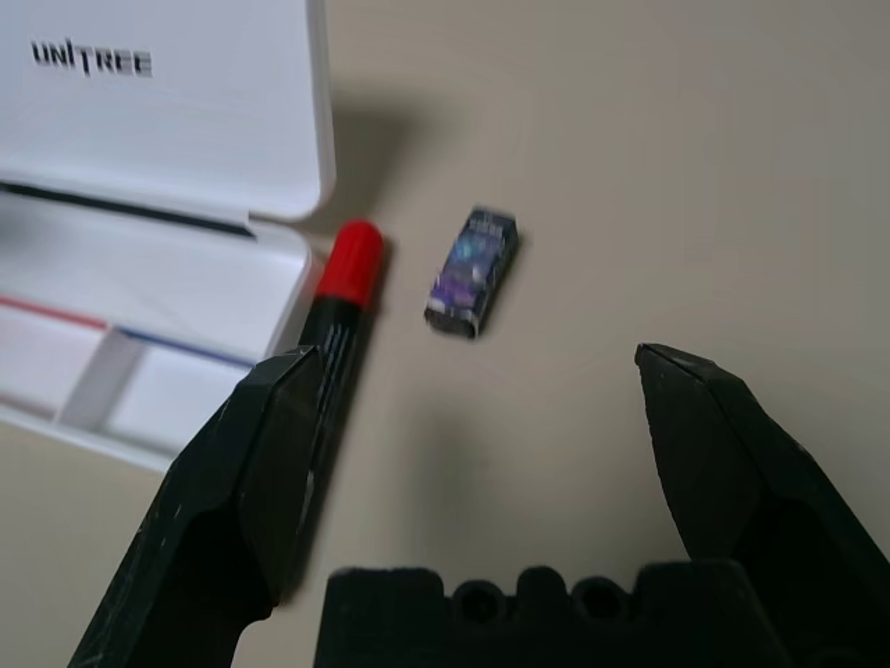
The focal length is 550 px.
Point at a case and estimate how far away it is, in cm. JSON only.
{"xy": [164, 121], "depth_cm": 19.8}
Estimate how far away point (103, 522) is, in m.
0.176
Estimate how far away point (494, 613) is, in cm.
6.3
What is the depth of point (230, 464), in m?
0.080
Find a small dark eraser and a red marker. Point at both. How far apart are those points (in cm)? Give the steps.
Small dark eraser: pixel (487, 244), depth ≈ 18.1 cm
Red marker: pixel (338, 313), depth ≈ 18.0 cm
Gap in the image plane ≈ 5.4 cm
Depth gap = 18.1 − 18.0 = 0.1 cm
Total distance = √(gap in the image plane² + depth gap²) = √(5.4² + 0.1²) = 5.4 cm
